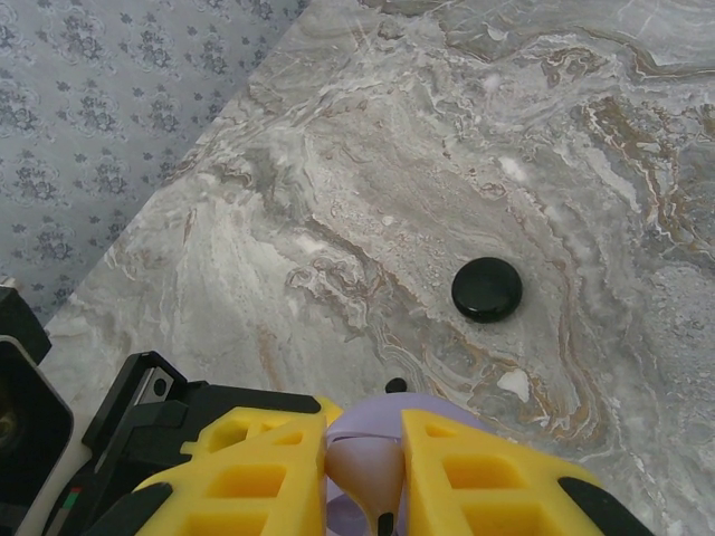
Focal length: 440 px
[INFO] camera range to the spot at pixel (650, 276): 11.0 inches
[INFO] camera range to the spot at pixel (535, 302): 12.0 inches
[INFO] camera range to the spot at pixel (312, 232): 16.9 inches
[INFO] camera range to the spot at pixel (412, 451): 2.9 inches
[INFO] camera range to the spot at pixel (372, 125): 18.3 inches
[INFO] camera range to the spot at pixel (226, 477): 2.7 inches
